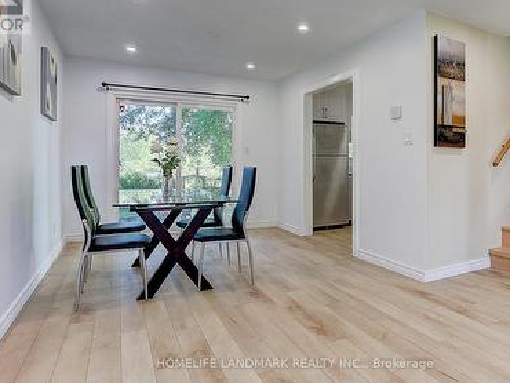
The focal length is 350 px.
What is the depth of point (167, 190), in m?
3.243
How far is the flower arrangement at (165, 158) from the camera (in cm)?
325.4
